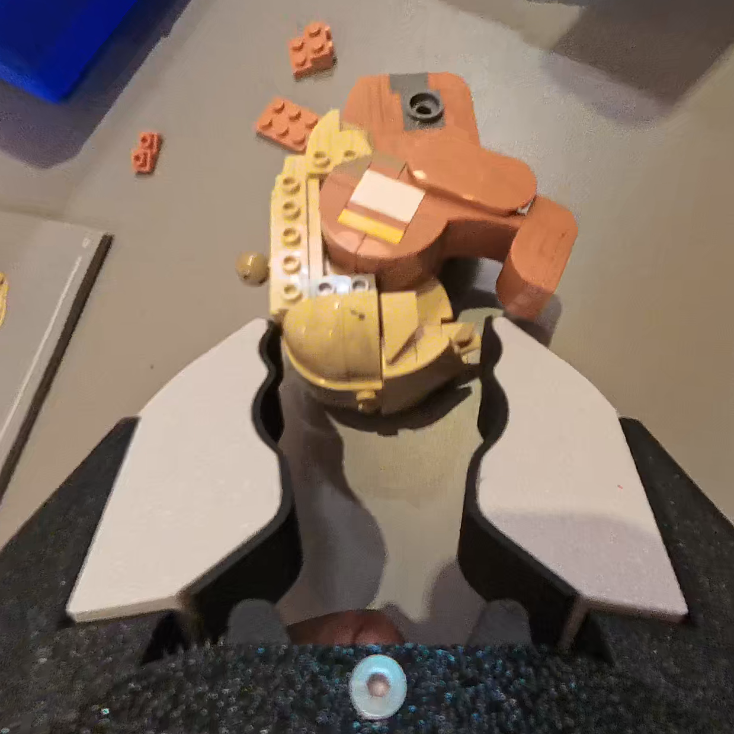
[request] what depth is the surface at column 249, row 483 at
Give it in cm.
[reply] Approximately 7.8 centimetres.
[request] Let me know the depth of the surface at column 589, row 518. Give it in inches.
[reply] The camera is 2.8 inches from the surface at column 589, row 518.
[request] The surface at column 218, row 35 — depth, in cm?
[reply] Roughly 20.1 centimetres from the viewpoint.
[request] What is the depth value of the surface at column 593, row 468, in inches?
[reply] Approximately 3.1 inches.
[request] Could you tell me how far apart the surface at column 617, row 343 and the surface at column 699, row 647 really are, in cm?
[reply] Best guess: 9.8 centimetres.
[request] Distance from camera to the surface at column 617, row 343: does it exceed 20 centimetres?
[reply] No
